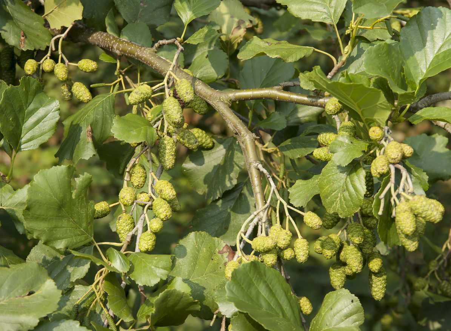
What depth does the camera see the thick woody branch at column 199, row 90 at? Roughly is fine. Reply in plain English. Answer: 31 cm or so.
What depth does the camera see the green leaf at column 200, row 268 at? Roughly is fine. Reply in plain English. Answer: 29 cm or so.
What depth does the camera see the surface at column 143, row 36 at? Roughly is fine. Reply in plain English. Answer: 35 cm or so.
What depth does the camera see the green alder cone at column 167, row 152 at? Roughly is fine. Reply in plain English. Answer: 28 cm or so.
